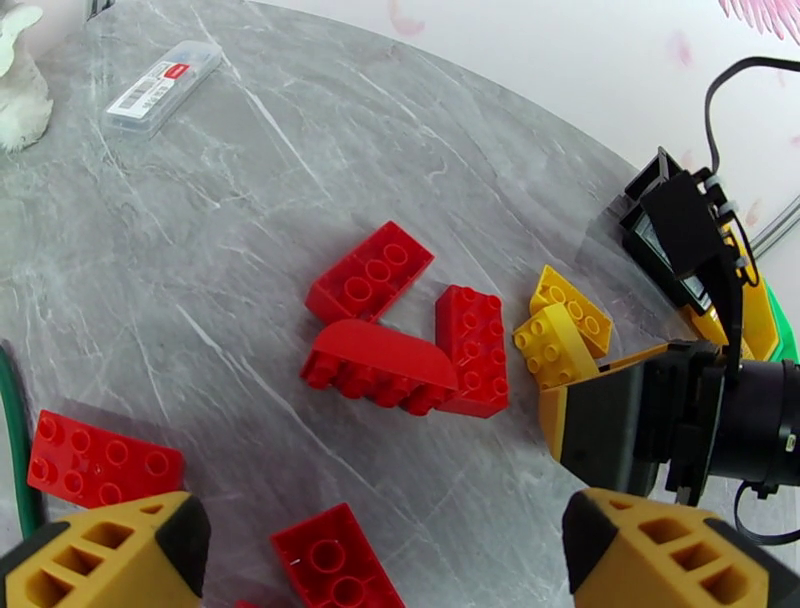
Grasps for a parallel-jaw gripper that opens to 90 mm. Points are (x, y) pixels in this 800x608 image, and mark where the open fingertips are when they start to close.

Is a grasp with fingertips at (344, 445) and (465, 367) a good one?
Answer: No

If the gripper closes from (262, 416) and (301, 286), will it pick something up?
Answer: No

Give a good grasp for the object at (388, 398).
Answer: [[360, 447], [384, 317]]

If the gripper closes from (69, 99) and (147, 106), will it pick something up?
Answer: No

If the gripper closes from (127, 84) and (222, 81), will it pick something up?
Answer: Yes

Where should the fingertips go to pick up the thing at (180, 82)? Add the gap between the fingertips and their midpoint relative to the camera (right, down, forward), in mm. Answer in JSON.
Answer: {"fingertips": [[128, 82], [212, 93]], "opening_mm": 74, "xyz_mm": [-163, -167, 241]}

